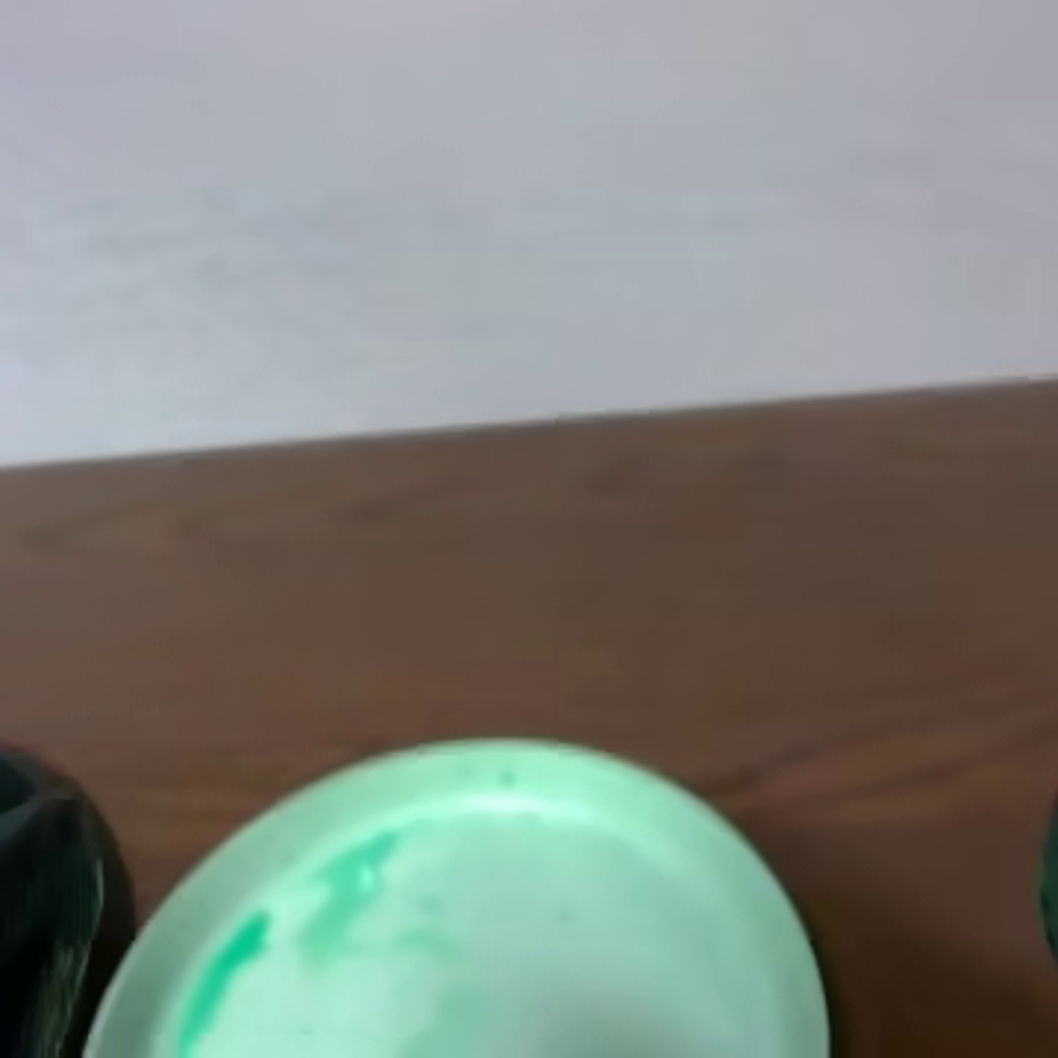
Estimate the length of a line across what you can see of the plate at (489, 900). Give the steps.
Actual size ≈ 18.2 cm
Edges: (168, 899), (789, 899)
Apparent size = 789 − 168 = 621 px
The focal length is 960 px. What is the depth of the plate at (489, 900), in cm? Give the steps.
Distance from the camera = focal length × actual size ÷ apparent size = 960 × 18.2 ÷ 621 = 28.1 cm
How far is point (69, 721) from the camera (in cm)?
40.8
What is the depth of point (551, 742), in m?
0.367
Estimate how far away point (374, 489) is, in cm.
57.2
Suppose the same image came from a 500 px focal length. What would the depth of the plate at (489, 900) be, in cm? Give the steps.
Distance from the camera = focal length × actual size ÷ apparent size = 500 × 18.2 ÷ 621 = 14.7 cm
